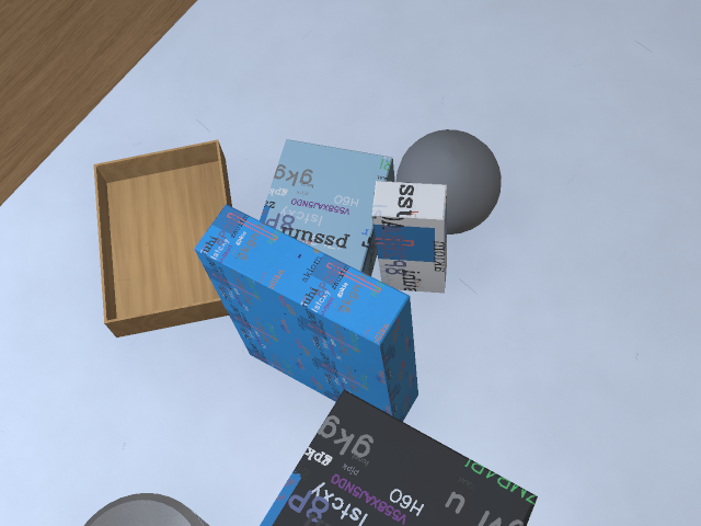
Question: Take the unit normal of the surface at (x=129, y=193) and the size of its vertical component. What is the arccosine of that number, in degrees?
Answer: 0°.

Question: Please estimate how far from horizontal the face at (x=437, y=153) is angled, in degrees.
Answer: 11°.

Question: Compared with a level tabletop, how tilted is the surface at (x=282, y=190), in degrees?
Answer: 0°.

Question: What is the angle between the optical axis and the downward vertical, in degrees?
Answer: 26°.

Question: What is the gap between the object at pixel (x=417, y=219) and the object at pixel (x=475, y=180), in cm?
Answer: 0.7 centimetres.

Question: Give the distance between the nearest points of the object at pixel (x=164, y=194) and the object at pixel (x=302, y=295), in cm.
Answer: 1.7 centimetres.

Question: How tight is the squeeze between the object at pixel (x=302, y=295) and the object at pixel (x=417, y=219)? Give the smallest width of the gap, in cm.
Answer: 4.9 centimetres.

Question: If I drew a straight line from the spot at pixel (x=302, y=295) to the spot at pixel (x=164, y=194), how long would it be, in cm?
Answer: 23.3 centimetres.

